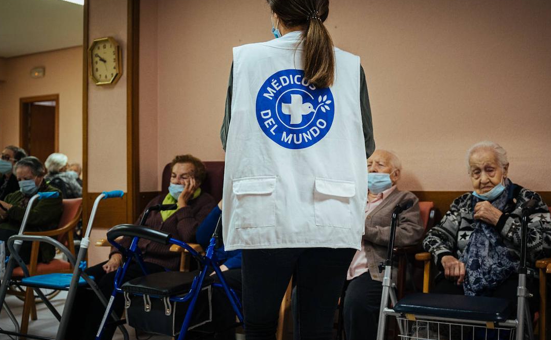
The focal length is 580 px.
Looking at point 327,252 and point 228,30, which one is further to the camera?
point 228,30

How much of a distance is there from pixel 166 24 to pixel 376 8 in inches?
63.8

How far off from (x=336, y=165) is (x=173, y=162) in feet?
7.46

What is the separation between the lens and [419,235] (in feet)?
9.23

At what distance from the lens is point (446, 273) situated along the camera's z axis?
2.58 m

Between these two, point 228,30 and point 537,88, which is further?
point 228,30

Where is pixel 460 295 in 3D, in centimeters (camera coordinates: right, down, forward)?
(72, 49, 225)

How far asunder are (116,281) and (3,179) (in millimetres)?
2849

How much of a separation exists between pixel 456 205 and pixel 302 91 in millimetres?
1678

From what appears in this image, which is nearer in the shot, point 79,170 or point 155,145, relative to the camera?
point 155,145

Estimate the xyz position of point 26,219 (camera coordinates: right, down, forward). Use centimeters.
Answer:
(-135, 27, 318)

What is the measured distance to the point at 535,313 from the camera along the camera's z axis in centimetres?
244

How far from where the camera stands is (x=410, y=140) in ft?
11.0

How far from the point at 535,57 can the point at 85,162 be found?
3.04 metres

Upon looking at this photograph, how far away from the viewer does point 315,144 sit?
140 cm

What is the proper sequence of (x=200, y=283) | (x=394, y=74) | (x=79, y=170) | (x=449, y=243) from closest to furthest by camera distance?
(x=200, y=283) → (x=449, y=243) → (x=394, y=74) → (x=79, y=170)

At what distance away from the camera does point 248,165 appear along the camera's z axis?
1403 mm

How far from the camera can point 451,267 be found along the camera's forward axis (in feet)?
8.44

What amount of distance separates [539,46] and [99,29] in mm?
2911

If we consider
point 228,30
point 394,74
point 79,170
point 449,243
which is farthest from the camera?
point 79,170

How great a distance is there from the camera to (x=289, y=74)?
1427mm

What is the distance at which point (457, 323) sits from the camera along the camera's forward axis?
6.97 ft

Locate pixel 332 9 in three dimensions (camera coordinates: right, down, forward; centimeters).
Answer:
(36, -101, 364)
